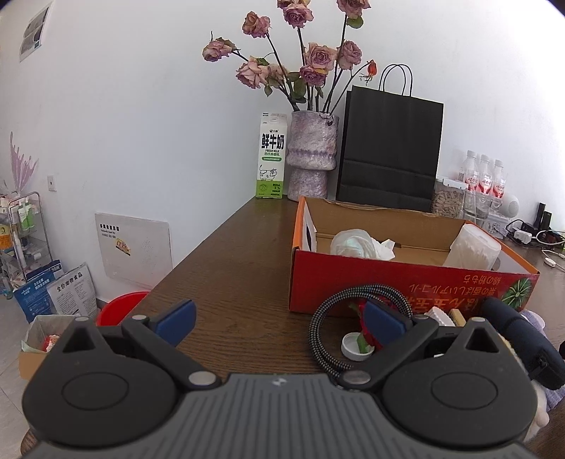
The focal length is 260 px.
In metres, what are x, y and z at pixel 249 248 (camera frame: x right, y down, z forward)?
(-0.047, 0.018, 0.404)

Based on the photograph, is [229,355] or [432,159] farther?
[432,159]

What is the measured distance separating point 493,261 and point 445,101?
0.599m

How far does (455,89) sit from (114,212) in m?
1.327

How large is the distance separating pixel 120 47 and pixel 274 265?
3.434 feet

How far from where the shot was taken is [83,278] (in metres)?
1.065

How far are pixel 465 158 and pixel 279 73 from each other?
1.989ft

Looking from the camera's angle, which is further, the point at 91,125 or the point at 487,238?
the point at 91,125

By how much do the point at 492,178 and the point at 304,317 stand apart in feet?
2.561

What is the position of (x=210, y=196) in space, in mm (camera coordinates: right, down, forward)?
(-228, -130, 843)

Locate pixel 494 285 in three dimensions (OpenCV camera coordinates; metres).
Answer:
(0.241, 0.056, 0.220)

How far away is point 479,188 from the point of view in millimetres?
624

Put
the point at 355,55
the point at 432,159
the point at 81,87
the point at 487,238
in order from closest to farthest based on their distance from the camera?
the point at 487,238, the point at 355,55, the point at 432,159, the point at 81,87

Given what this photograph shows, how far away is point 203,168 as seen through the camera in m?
0.814

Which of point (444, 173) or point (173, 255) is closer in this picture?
point (444, 173)

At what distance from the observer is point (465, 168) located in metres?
0.628

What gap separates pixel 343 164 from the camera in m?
0.628

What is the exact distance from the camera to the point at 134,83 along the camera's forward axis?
74.0cm

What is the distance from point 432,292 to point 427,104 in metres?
0.540

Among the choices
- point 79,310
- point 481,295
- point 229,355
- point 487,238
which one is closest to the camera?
point 229,355

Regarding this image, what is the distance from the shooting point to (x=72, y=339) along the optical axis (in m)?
0.067

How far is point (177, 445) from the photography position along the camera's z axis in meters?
0.035

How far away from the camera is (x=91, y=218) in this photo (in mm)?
979
